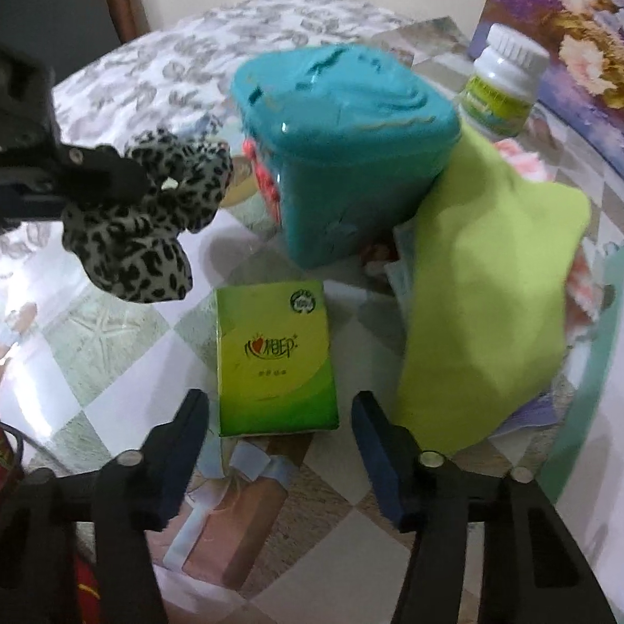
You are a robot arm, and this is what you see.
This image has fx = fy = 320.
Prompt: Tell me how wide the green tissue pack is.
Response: approx. 4.1 cm

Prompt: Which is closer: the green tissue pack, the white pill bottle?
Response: the green tissue pack

